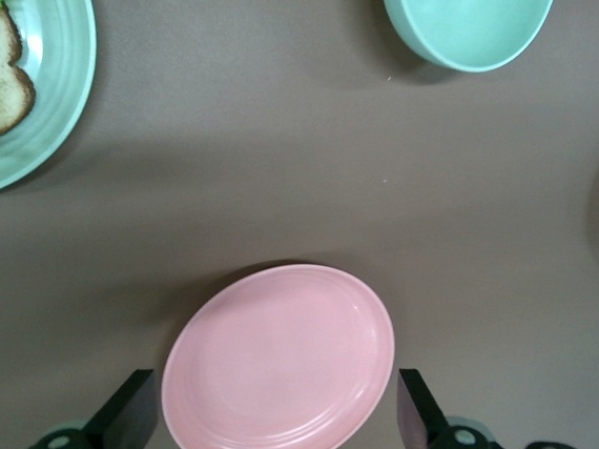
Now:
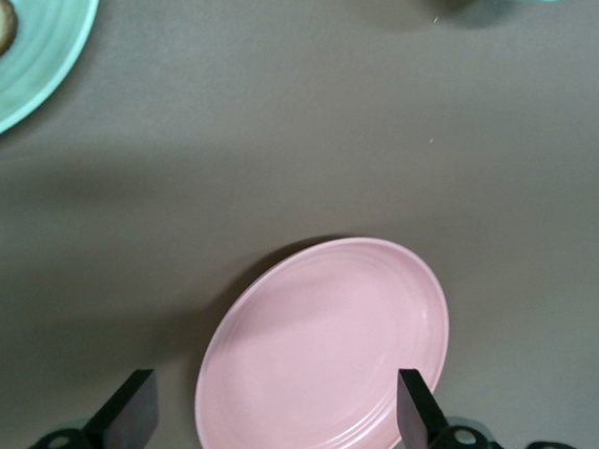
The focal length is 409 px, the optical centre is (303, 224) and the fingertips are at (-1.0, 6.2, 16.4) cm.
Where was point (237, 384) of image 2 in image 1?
[203, 374]
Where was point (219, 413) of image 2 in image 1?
[184, 396]
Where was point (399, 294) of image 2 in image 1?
[352, 314]
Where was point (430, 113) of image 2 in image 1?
[383, 157]
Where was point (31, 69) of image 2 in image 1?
[43, 129]
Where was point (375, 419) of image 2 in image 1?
[328, 418]
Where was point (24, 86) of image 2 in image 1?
[38, 142]
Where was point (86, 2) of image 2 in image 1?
[84, 79]
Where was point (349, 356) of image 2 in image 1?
[305, 362]
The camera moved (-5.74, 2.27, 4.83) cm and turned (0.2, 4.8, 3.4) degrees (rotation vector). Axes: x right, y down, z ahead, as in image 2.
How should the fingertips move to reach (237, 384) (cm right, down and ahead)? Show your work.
Match in image 1: (203, 374)
Lens distortion: small
Without the rotation = (203, 374) rotated by (-0.2, -4.8, -3.4) degrees = (175, 386)
Shift in x = 175 - 237 = -62 px
Pixels from centre = 175 - 303 = -128 px
Depth = (focal length * move right - pixels from centre * move ahead) / shift = (409 * (-5.74) - (-128) * 4.83) / (-62) = (-2347.66 - (-618.24)) / (-62) = -1729.42 / (-62) = 27.9 cm
Right of the camera = (x - centre x) * depth / focal length = (237 - 303) * 27.9 / 409 = -4.5 cm
Down from the camera = (y - centre y) * depth / focal length = (384 - 224) * 27.9 / 409 = 10.9 cm
Offset = (right, down, depth) - fingertips = (-4.5, 10.9, 27.9) - (-1.0, 6.2, 16.4) = (-3.5, 4.7, 11.5) cm
Between the fingers? no
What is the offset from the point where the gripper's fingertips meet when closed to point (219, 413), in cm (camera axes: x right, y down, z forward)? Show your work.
Match in image 1: (184, 396)
Lens distortion: small
Without the rotation = (184, 396) rotated by (-0.2, -4.8, -3.4) degrees = (157, 410)
Shift in x = 157 - 219 = -62 px
Pixels from centre = 157 - 303 = -146 px
Depth = (focal length * move right - pixels from centre * move ahead) / shift = (409 * (-5.74) - (-146) * 4.83) / (-62) = (-2347.66 - (-705.18)) / (-62) = -1642.48 / (-62) = 26.5 cm
Right of the camera: about -5.5 cm
Down from the camera: about 12.4 cm
Offset = (right, down, depth) - fingertips = (-5.5, 12.4, 26.5) - (-1.0, 6.2, 16.4) = (-4.5, 6.2, 10.1) cm
Between the fingers? no
